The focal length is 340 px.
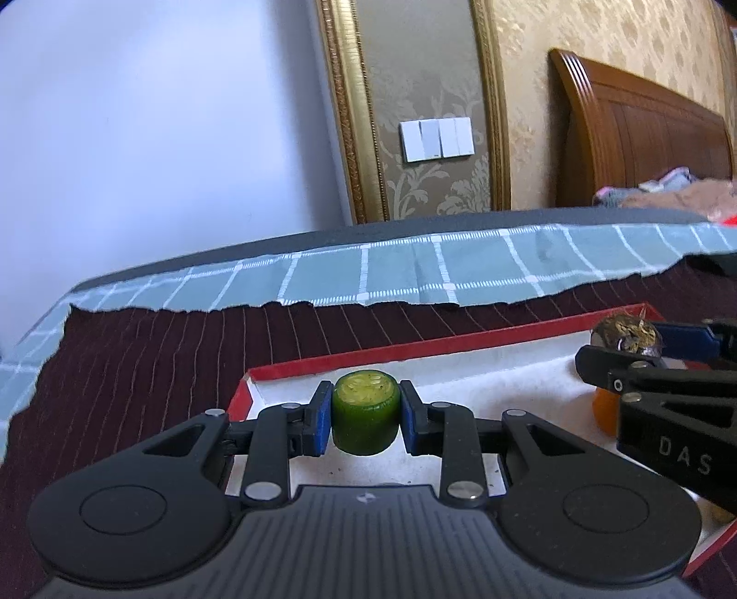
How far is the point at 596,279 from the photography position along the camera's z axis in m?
0.318

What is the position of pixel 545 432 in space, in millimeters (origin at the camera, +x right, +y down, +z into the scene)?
(49, 34, 81)

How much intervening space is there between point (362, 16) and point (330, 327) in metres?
0.648

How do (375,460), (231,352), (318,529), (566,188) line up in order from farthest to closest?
(566,188)
(231,352)
(375,460)
(318,529)

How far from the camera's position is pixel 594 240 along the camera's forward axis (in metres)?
0.377

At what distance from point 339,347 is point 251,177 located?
1.946 feet

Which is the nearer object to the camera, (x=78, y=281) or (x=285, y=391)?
(x=285, y=391)

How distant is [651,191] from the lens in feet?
2.483

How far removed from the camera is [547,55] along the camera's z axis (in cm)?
67.8

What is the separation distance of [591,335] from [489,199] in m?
0.736

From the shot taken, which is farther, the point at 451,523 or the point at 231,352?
the point at 231,352

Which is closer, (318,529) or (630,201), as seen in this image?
(318,529)

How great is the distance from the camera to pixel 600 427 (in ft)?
0.551

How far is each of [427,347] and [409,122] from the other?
59.9 cm

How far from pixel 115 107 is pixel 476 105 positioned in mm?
842

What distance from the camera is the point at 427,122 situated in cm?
66.1

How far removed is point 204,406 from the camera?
9.62 inches

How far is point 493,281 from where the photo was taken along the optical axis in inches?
13.57

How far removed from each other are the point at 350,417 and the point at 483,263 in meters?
0.294

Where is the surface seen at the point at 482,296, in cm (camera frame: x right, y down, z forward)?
(11.5, -1.0, 32.4)

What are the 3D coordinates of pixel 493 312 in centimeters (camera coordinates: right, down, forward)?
(11.3, 0.5, 29.3)

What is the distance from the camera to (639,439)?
79 mm

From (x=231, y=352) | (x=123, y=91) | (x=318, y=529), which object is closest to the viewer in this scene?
(x=318, y=529)
